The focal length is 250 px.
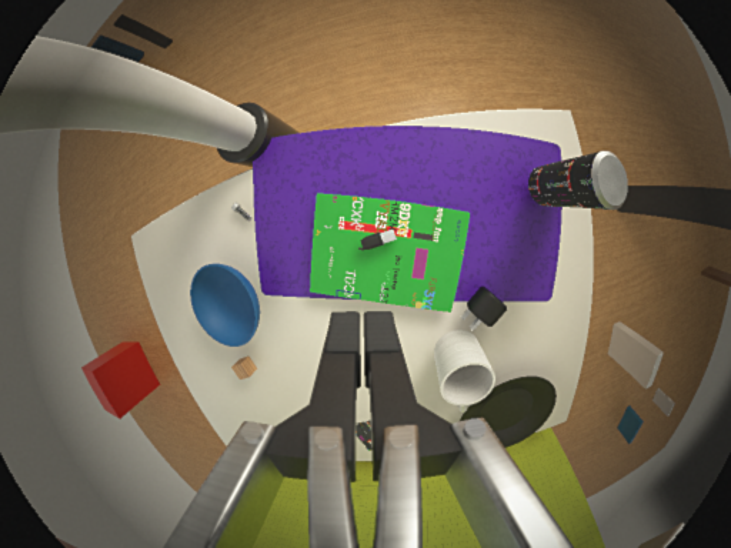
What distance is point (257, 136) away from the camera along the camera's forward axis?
10.77 inches

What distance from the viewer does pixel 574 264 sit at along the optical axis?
0.911ft

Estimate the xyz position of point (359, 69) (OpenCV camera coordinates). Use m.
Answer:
(-0.032, -1.024, 0.975)

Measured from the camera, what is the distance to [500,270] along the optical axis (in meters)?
0.297

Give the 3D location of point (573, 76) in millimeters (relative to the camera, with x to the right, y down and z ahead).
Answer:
(1199, -1142, 774)

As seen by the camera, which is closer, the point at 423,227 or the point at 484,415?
the point at 423,227

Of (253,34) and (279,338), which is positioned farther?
(253,34)

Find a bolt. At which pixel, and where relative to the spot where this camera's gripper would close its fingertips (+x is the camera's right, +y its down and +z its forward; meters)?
(240,211), offset (-0.172, -0.106, 0.227)

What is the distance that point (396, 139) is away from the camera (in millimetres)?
274

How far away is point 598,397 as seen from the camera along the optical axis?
1.239 meters

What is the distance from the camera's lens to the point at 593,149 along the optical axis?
0.880 metres

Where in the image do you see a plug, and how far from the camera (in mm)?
(377, 240), 281 mm

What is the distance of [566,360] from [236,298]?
549 mm

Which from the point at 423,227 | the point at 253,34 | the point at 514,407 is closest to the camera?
the point at 423,227

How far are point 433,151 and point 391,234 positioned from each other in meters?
0.115

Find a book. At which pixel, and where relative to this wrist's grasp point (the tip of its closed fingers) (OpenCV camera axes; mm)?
(394, 263), offset (36, -33, 211)

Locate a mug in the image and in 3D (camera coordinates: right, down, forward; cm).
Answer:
(466, 378), at (13.8, 14.4, 30.8)

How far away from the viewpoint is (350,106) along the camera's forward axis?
1036 mm

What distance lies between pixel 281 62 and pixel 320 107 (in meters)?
0.423

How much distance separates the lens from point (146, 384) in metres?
1.652

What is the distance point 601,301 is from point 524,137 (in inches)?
61.23

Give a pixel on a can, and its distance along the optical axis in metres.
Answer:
(580, 183), 0.158 metres

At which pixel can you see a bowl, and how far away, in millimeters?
(224, 304), 362 millimeters
